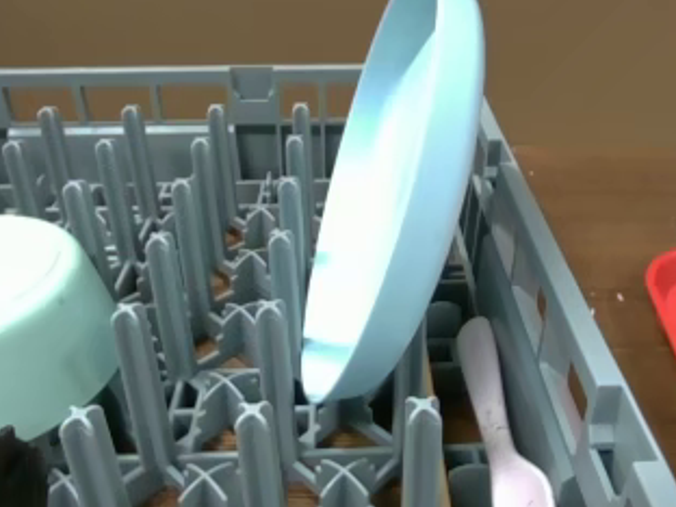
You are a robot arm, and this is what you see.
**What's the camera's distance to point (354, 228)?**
Looks like 351 mm.

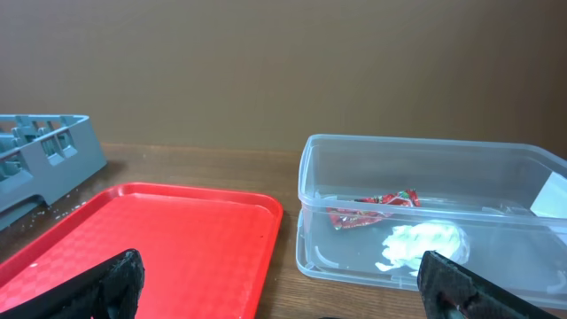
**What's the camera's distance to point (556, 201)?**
Looks like 348 mm.

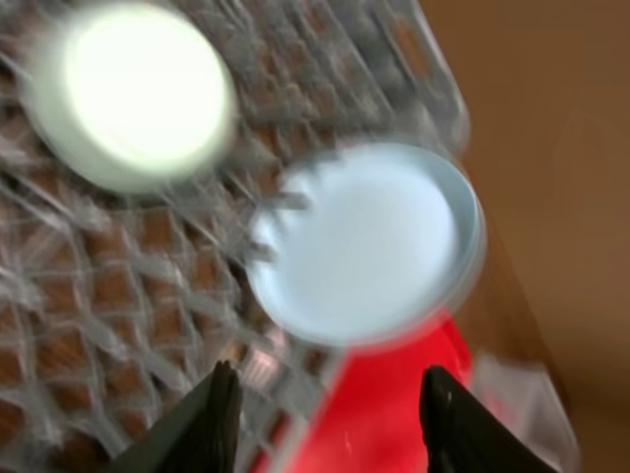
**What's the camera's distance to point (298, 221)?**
Looks like 368 mm.

